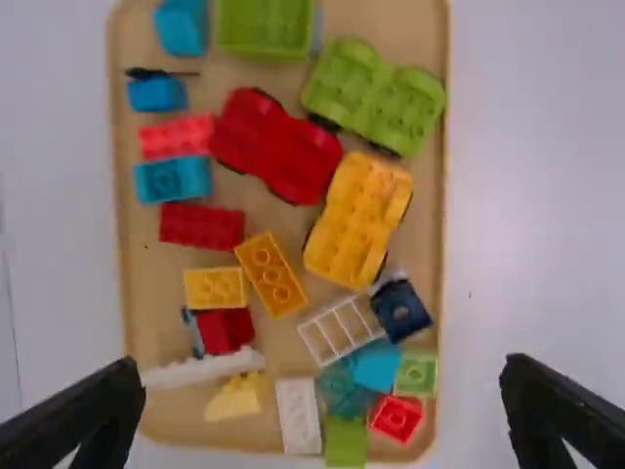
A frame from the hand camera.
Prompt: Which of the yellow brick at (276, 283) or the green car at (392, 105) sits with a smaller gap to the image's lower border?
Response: The yellow brick.

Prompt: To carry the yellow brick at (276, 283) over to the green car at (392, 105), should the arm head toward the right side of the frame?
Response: Yes.

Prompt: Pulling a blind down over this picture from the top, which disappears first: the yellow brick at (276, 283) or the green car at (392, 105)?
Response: The green car.

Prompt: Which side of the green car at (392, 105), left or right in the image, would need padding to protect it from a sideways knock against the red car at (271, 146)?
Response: Left.

